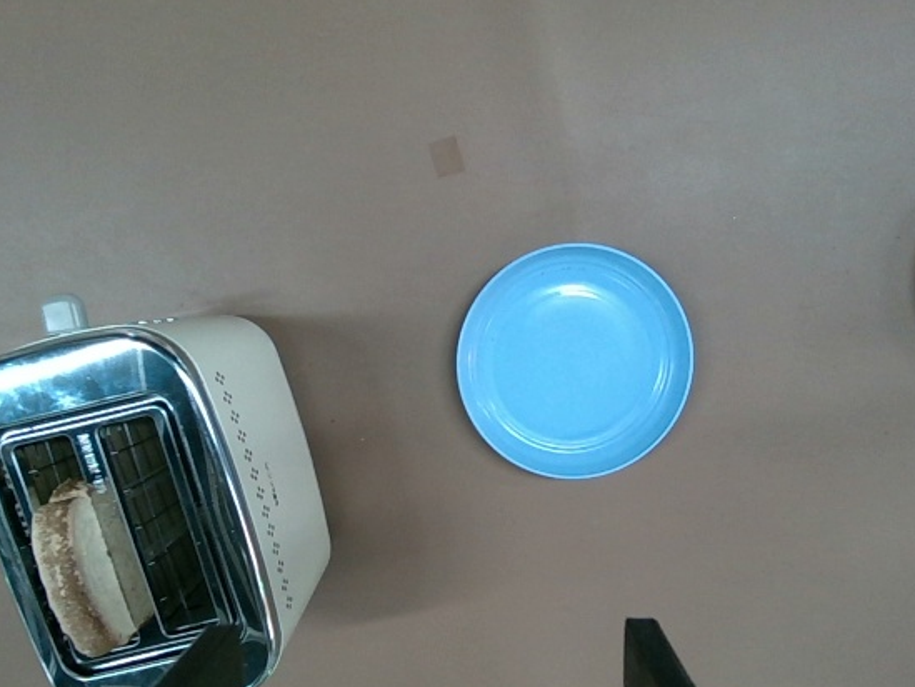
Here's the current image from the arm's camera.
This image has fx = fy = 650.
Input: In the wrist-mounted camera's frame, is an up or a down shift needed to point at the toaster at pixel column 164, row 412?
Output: Up
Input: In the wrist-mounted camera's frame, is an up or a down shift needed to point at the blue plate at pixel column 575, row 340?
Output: Up
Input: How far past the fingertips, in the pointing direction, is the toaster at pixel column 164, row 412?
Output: 22.0 centimeters
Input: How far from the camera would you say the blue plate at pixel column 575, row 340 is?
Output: 55.3 centimeters
